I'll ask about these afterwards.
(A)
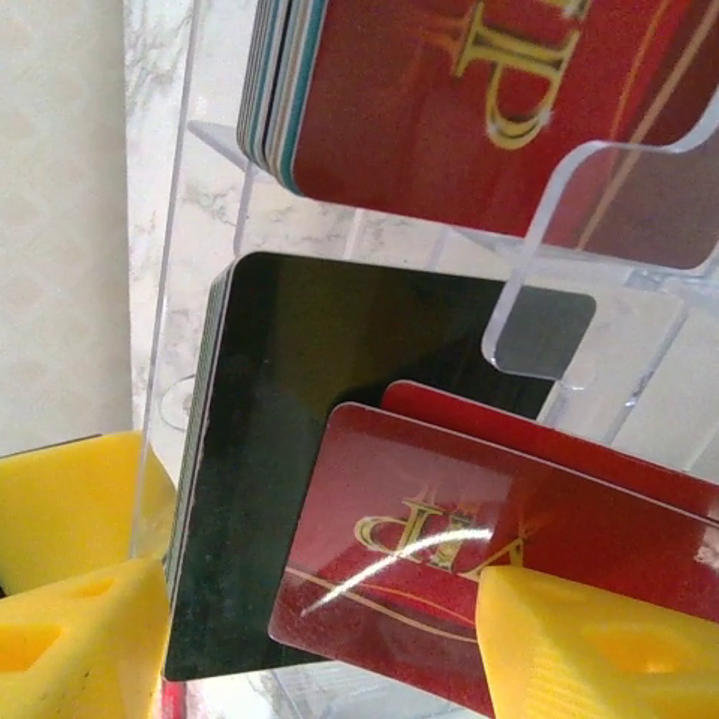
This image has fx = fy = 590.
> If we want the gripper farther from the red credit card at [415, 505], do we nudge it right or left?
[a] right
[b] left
[b]
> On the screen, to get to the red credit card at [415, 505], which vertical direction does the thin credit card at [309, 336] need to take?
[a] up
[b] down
[b]
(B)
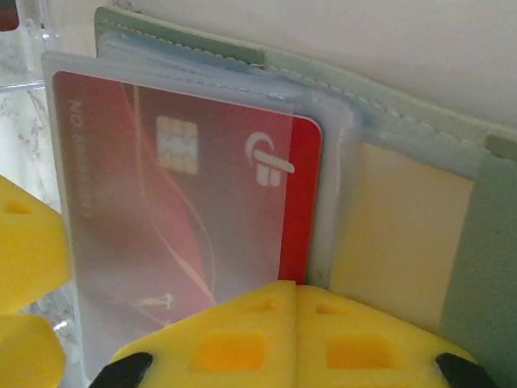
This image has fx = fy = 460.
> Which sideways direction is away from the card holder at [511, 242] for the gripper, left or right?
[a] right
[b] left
[b]
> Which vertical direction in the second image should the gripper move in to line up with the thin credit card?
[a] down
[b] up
[b]
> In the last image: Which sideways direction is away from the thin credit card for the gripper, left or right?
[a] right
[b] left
[a]
